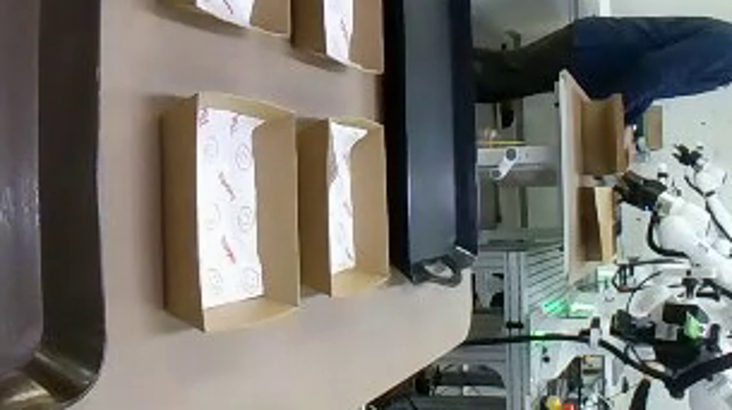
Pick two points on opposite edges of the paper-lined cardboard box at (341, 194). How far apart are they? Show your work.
Real size ≈ 15.3 cm
Edges: (339, 118), (345, 293)
Size in the image = sqrt((345 - 339)^2 + (293 - 118)^2) = 175 px
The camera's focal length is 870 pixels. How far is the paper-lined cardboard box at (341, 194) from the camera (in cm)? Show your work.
Distance = focal length * real size / size in the image = 870 * 15.3 / 175 = 76.1 cm
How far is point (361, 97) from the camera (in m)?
0.811
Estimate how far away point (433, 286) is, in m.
1.011
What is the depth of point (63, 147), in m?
0.404
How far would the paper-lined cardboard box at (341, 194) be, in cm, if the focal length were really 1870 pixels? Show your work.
Distance = focal length * real size / size in the image = 1870 * 15.3 / 175 = 163.5 cm
